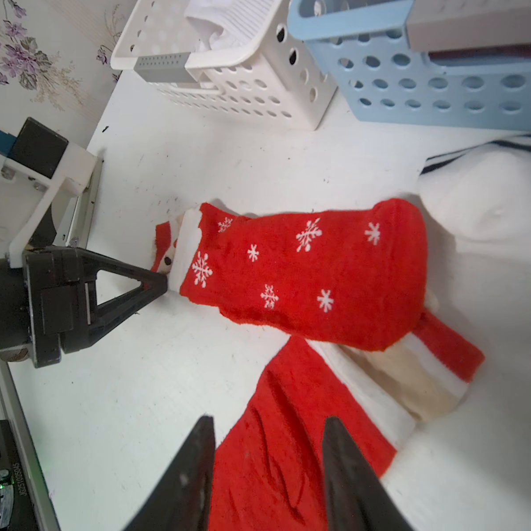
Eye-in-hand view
Operator: Looking at this frame, how far are the fingertips from the white sock @ 525,193 (centimetres)? Answer in a sentence.
Robot: That's about 13cm.
Operator: how much sideways and how much vertical for the gripper to target the plain red sock @ 277,441
Measure in centimetres. Tell me briefly.
Robot: Just 1cm to the right and 8cm down.
Operator: How far must you still advance to be level with the plain red sock @ 277,441 (centimetres)? Tell me briefly.
Robot: Something like 5cm.
